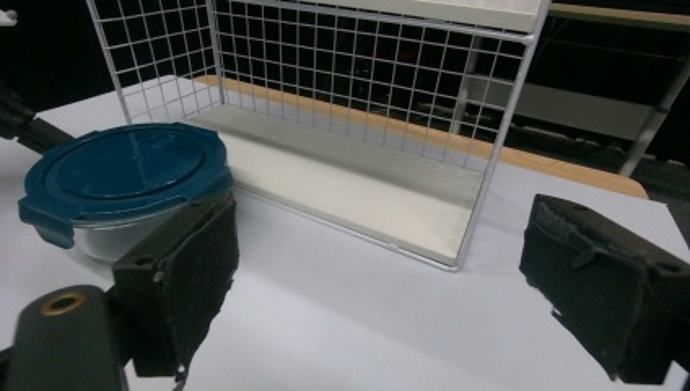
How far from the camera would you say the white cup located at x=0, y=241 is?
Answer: no white cup in view
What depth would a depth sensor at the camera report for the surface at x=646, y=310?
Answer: 6.2 cm
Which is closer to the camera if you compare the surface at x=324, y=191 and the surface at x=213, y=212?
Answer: the surface at x=213, y=212
